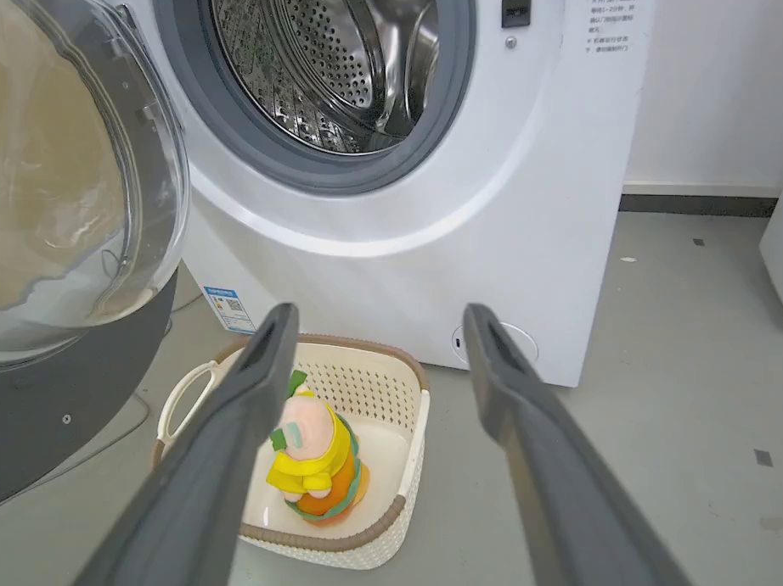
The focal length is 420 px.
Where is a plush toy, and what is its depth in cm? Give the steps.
Location: (319, 475)
Opposite edges: (272, 484), (345, 421)
Span in pixels = sqrt((345 - 272)**2 + (484 - 421)**2) = 96 px
Physical span ~ 10.6 cm
Distance from the camera = focal length * physical span / span in pixels = 420 * 10.6 / 96 = 46.4 cm
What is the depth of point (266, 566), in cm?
49.0
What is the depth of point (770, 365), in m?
0.564
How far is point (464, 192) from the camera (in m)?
0.446
